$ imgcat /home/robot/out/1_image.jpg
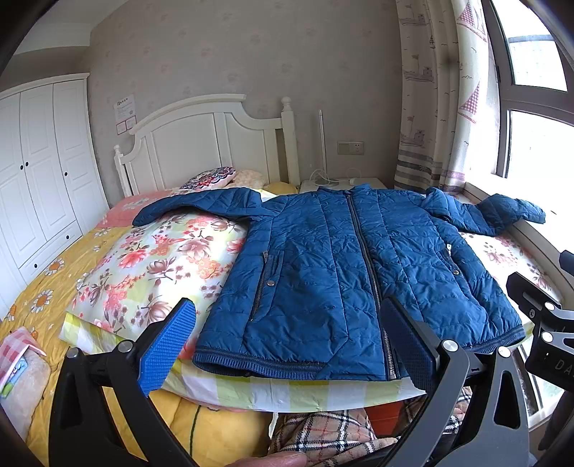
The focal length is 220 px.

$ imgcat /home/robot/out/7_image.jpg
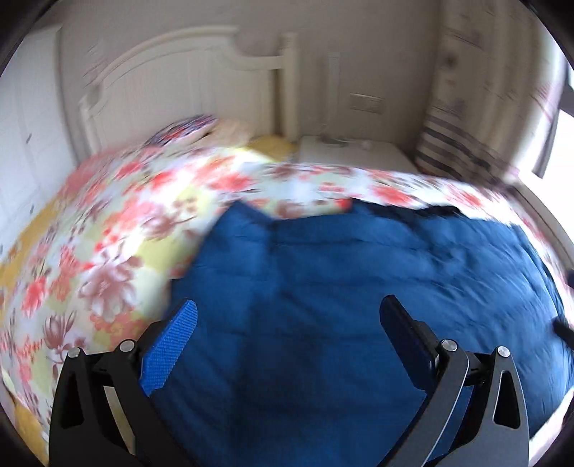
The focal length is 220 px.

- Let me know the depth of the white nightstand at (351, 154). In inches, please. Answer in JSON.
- {"value_in": 34.1}
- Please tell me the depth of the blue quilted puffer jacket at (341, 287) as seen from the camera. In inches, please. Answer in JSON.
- {"value_in": 6.6}
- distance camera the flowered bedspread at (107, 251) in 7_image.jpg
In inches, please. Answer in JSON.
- {"value_in": 8.1}
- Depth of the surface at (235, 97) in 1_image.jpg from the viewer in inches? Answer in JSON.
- {"value_in": 45.8}
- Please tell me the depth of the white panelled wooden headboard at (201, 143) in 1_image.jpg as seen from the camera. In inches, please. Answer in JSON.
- {"value_in": 52.2}
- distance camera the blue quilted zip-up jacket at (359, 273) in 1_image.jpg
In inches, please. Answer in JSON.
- {"value_in": 14.1}
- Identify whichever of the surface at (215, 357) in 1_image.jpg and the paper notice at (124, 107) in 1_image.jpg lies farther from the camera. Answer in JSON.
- {"value": "paper notice at (124, 107) in 1_image.jpg"}
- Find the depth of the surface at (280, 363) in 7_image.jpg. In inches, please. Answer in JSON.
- {"value_in": 5.1}
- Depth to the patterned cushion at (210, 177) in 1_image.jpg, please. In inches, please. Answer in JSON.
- {"value_in": 44.6}
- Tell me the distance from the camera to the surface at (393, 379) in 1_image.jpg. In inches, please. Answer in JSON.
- {"value_in": 7.7}
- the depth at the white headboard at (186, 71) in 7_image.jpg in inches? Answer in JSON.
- {"value_in": 31.7}
